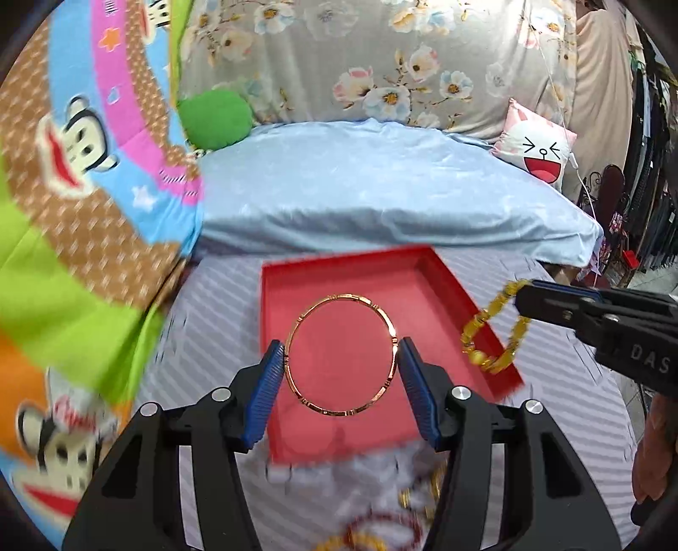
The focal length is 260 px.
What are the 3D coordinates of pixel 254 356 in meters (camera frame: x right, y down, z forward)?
(-0.098, 0.093, 0.280)

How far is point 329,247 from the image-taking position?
0.499 meters

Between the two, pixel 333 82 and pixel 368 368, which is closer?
pixel 368 368

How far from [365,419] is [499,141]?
1.244 m

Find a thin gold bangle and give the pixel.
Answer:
(296, 333)

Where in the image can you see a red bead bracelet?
(381, 524)

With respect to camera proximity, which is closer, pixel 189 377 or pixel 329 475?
pixel 329 475

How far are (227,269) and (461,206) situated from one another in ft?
1.574

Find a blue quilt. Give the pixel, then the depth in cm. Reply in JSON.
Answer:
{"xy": [381, 191], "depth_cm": 52.9}

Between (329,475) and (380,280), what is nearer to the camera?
(329,475)

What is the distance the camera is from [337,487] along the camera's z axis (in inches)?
6.89

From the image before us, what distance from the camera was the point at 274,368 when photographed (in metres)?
0.103

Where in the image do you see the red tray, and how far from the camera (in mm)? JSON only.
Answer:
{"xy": [428, 279], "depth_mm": 372}

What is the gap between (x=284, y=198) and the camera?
493 millimetres

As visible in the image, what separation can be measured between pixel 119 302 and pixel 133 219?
0.153m

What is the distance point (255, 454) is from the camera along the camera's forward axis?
0.195 m

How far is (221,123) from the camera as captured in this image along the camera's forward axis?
804mm

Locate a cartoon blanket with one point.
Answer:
[84,211]

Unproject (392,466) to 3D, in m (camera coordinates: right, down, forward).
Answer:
(0.049, 0.175, 0.190)

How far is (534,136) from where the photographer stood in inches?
30.76

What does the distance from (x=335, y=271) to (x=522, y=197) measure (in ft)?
2.075

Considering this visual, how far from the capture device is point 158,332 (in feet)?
0.982
